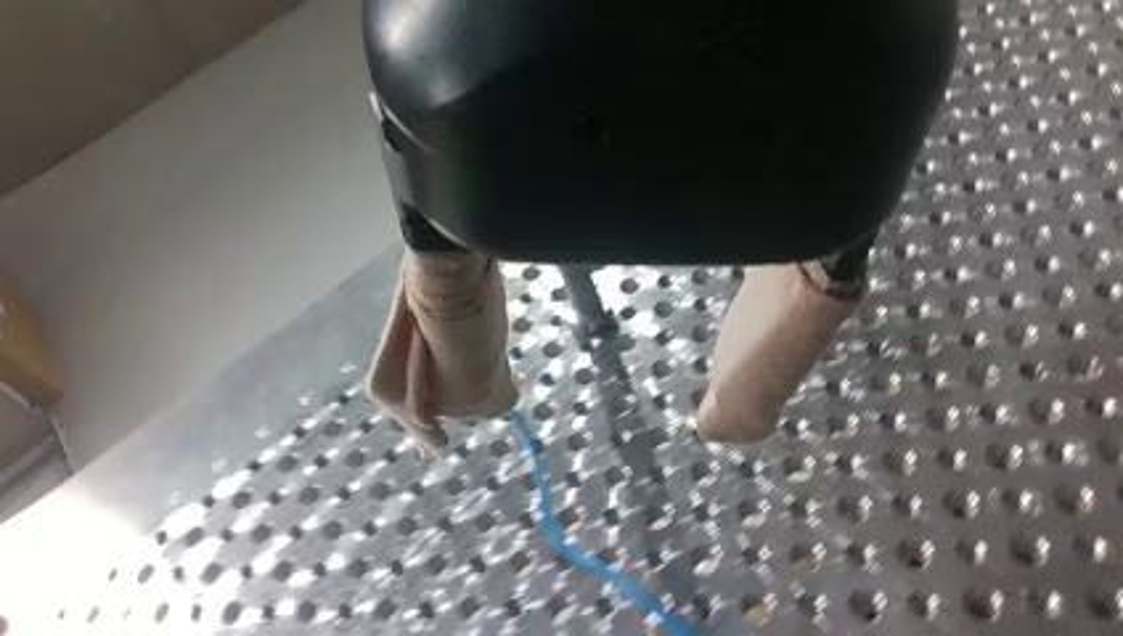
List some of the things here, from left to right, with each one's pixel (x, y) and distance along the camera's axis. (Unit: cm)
- brown cardboard box: [27, 367], 141.5 cm
- blue cord: [552, 531], 25.6 cm

